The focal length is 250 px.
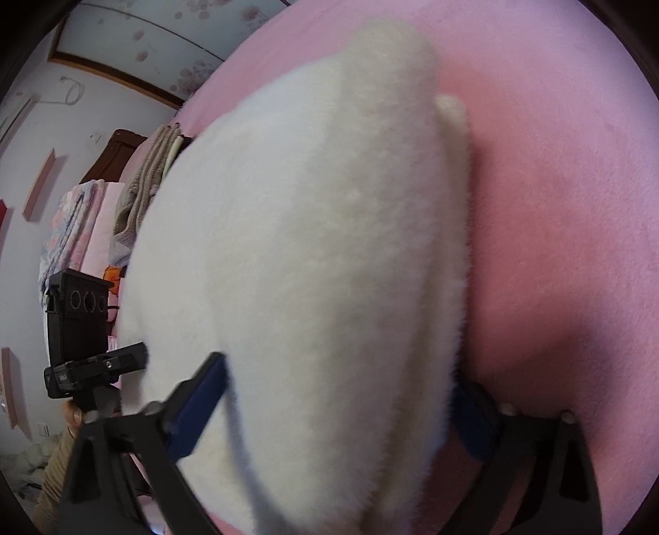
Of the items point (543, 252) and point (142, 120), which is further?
point (142, 120)

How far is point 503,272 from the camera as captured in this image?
0.07m

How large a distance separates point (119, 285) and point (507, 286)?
43.53 inches

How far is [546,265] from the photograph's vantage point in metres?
0.06

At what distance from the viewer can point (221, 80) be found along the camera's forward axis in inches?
20.90

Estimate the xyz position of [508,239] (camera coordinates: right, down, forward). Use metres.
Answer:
(0.060, -0.015, 0.069)

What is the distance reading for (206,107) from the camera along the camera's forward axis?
1.626 ft

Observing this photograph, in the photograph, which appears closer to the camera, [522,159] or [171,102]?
[522,159]

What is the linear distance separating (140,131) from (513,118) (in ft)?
7.58

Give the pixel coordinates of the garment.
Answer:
(313, 255)

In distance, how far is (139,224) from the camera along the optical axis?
1.099 feet

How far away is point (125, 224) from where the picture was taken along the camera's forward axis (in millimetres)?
338

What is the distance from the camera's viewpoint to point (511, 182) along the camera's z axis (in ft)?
0.23

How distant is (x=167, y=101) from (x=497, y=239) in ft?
8.52

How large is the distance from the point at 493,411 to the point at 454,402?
1.8 cm

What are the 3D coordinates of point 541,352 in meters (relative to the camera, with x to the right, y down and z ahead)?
(0.066, 0.021, 0.056)

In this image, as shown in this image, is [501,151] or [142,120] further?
[142,120]

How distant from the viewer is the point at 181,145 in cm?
39.4
